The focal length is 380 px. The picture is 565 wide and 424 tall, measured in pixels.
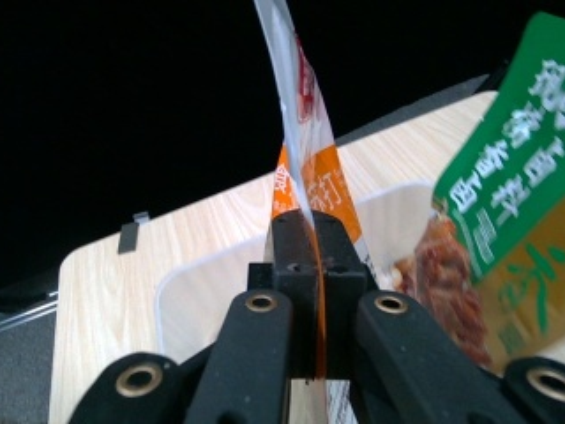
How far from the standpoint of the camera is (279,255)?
0.09m

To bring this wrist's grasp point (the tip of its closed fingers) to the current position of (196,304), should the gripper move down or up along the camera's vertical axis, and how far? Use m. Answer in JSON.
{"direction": "down", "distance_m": 0.068}

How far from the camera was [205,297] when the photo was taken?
0.32m

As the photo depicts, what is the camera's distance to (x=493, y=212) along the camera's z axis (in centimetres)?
23.6

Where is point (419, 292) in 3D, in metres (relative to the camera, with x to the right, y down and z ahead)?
(0.103, 0.061, 0.295)

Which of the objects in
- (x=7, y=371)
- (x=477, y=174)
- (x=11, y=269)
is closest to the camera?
(x=477, y=174)

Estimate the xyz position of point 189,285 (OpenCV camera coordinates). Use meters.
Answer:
(-0.074, 0.058, 0.300)

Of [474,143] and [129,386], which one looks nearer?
[129,386]

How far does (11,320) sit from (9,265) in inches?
13.14

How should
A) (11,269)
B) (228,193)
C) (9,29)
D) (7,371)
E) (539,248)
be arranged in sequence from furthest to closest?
(7,371) → (11,269) → (9,29) → (228,193) → (539,248)

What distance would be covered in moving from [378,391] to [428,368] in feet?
0.05

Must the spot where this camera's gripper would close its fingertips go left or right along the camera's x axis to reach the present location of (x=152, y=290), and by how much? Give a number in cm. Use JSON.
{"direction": "left", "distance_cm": 14.0}

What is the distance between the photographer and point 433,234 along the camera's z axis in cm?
29.3

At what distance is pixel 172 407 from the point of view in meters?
0.05

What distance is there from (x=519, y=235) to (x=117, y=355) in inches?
13.34

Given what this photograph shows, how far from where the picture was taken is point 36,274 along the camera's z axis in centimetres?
108.3

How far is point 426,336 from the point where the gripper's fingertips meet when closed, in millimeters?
56

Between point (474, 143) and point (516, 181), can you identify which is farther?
point (474, 143)

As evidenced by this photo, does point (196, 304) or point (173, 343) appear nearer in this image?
point (173, 343)

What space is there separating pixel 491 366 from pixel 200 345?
222 mm

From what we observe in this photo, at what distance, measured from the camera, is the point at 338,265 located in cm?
8.1

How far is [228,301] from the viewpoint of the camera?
0.33 metres

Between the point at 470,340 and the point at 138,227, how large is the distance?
37.6cm

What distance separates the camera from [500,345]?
0.668 ft

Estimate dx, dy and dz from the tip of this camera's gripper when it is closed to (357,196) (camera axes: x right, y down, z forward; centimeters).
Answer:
(8.0, -2.5, 32.2)

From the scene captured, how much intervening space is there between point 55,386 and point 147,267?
13.9 cm

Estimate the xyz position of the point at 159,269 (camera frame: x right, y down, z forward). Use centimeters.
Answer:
(-13.5, 6.3, 41.4)
